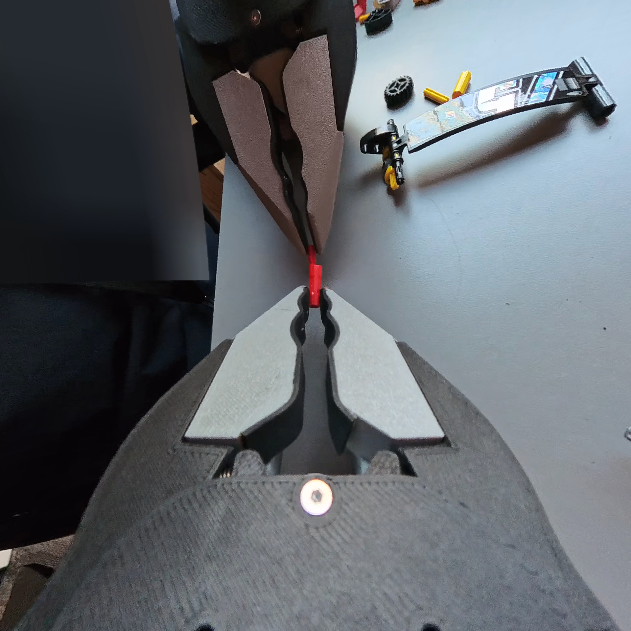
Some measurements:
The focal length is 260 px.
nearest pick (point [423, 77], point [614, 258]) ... point [614, 258]
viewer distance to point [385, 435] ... 6.4 centimeters
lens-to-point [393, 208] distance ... 17.2 centimeters
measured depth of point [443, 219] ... 15.4 centimeters
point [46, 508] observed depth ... 20.3 centimeters
